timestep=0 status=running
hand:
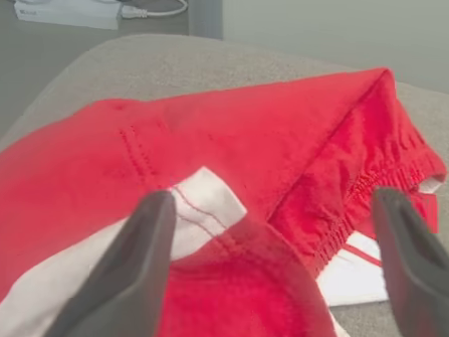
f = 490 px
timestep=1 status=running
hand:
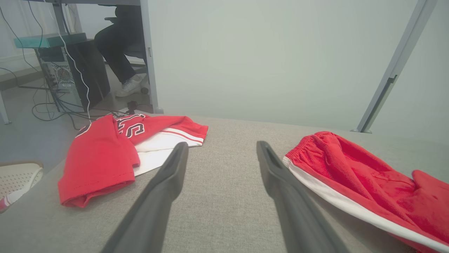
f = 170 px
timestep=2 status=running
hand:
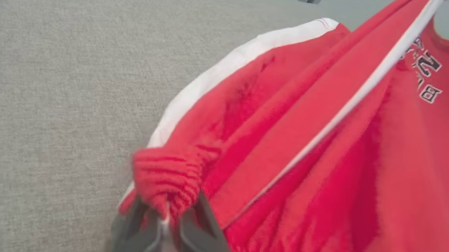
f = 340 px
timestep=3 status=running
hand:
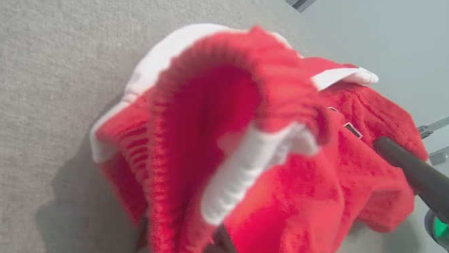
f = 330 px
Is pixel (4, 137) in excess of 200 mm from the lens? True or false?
false
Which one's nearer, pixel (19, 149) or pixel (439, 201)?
pixel (19, 149)
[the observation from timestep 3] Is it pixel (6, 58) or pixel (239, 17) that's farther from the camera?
pixel (239, 17)
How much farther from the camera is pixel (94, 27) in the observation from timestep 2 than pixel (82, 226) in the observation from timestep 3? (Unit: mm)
112
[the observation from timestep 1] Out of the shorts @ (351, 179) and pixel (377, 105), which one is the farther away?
pixel (377, 105)
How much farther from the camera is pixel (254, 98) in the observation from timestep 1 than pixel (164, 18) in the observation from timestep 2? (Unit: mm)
499
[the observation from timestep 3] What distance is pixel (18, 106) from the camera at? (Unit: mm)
116
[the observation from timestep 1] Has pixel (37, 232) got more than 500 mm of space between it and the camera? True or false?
false
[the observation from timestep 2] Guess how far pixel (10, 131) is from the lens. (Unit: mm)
141
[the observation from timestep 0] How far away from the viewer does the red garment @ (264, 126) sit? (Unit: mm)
227
